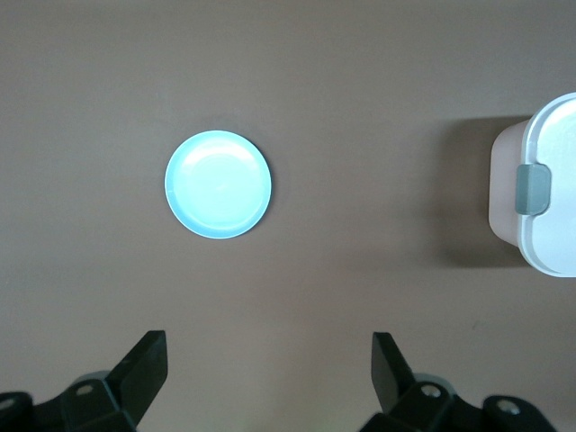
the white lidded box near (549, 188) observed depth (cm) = 43.8
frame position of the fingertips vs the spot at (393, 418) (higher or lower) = higher
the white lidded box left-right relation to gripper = right
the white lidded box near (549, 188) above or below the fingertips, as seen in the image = above
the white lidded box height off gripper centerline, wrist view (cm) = up 7.8
